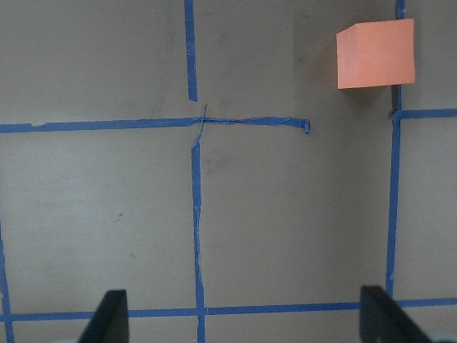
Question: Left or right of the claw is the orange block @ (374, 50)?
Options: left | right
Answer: right

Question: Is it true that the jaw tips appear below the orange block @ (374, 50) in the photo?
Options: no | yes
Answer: yes

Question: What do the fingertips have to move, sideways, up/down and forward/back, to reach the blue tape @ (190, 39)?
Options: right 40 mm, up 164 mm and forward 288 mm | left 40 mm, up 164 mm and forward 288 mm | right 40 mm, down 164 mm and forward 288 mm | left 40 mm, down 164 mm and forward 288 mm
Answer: left 40 mm, up 164 mm and forward 288 mm

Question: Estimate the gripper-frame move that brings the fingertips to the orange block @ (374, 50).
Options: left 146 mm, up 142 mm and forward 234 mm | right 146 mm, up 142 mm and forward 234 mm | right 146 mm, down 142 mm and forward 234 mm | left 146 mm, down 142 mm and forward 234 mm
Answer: right 146 mm, up 142 mm and forward 234 mm

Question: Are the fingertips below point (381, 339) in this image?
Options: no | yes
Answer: no

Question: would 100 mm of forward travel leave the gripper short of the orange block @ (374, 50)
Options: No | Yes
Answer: Yes

